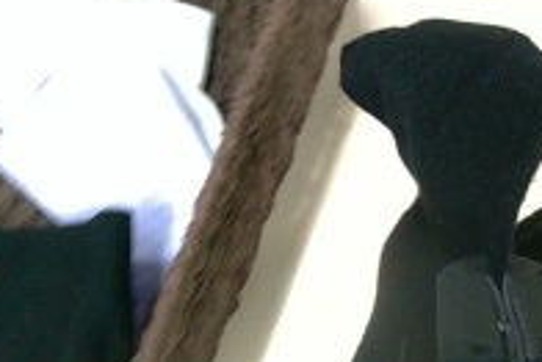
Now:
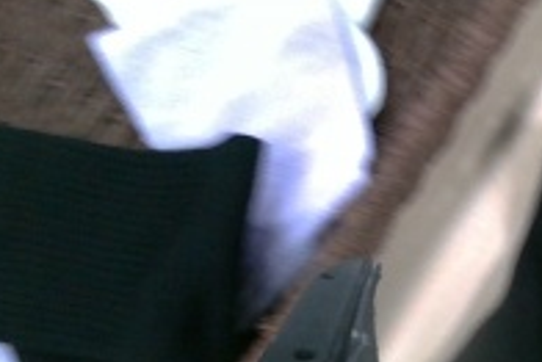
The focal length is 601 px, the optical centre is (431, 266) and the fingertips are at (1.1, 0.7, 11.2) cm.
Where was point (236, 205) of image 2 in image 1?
[119, 260]
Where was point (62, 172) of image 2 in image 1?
out of view
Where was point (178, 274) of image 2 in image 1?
[85, 322]
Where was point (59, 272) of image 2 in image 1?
[6, 330]
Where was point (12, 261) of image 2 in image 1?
out of view
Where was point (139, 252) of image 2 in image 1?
[59, 306]
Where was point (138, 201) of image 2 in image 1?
[48, 268]
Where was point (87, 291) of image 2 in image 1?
[30, 340]
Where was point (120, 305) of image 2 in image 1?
[57, 345]
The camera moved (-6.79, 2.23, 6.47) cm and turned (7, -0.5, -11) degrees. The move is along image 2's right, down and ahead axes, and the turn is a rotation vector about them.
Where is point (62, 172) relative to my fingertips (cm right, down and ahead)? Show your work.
In image 1: out of view, so can't triangulate
Estimated depth ≈ 19.9 cm
Right of the camera ≈ -12.4 cm
Down from the camera ≈ -3.2 cm
From the fingertips = (right, down, depth) - fingertips = (-12.4, -3.2, 19.9) - (1.1, 0.7, 11.2) = (-13.5, -3.9, 8.7) cm
Between the fingers? no
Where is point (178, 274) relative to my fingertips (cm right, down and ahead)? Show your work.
In image 1: (85, 322)
Lens distortion: small
With the camera's turn undone = (85, 322) rotated by (-7, 0.5, 11) degrees = (76, 329)
Parallax in x = 76 - 178 = -102 px
Pixels from centre = 76 - 431 = -355 px
Depth = (focal length · move right - pixels from centre · move ahead) / parallax = (601 · (-6.79) - (-355) · 6.47) / (-102) = (-4080.79 - (-2296.85)) / (-102) = -1783.94 / (-102) = 17.5 cm
Right of the camera = (x - centre x) · depth / focal length = (178 - 431) · 17.5 / 601 = -7.4 cm
Down from the camera = (y - centre y) · depth / focal length = (274 - 266) · 17.5 / 601 = 0.2 cm
From the fingertips = (right, down, depth) - fingertips = (-7.4, 0.2, 17.5) - (1.1, 0.7, 11.2) = (-8.5, -0.5, 6.3) cm
Between the fingers? no
